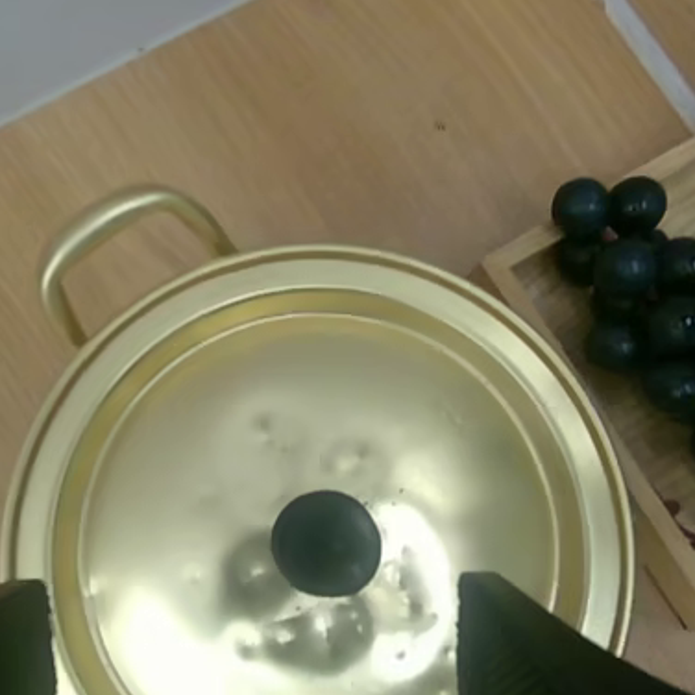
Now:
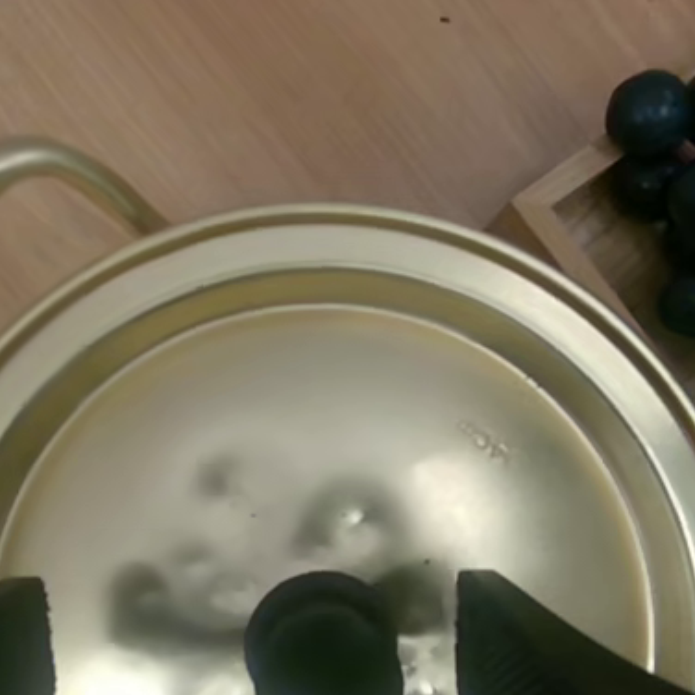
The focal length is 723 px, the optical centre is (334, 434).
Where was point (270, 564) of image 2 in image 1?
[293, 484]
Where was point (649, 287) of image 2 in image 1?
[580, 334]
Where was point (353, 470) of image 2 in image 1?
[354, 428]
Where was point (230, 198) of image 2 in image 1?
[268, 243]
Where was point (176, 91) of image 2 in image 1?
[234, 161]
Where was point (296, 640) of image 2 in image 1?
[313, 517]
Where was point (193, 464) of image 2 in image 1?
[243, 415]
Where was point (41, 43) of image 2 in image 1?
[135, 117]
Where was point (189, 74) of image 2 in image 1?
[245, 150]
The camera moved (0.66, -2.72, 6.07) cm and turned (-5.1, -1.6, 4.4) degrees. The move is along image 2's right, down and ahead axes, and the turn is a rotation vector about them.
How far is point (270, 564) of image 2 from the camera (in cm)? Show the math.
Same point in image 1: (293, 484)
Lens distortion: small
With the camera's turn undone = (293, 484) rotated by (5.1, 1.6, -4.4) degrees = (315, 422)
Disparity in y = 422 − 564 = -142 px
Pixels from centre = 422 − 434 = -12 px
Depth = (focal length × move down − pixels from centre × move ahead) ÷ disparity = (723 × (-2.72) − (-12) × 6.07) ÷ (-142) = (-1966.56 − (-72.84)) ÷ (-142) = -1893.72 ÷ (-142) = 13.3 cm
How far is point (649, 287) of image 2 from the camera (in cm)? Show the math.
Same point in image 1: (580, 334)
Lens distortion: small
With the camera's turn undone = (580, 334) rotated by (5.1, 1.6, -4.4) degrees = (596, 246)
Disparity in x = 596 − 649 = -53 px
Pixels from centre = 596 − 334 = 262 px
Depth = (focal length × move right − pixels from centre × move ahead) ÷ disparity = (723 × 0.66 − 262 × 6.07) ÷ (-53) = (477.18 − 1590.34) ÷ (-53) = -1113.16 ÷ (-53) = 21.0 cm
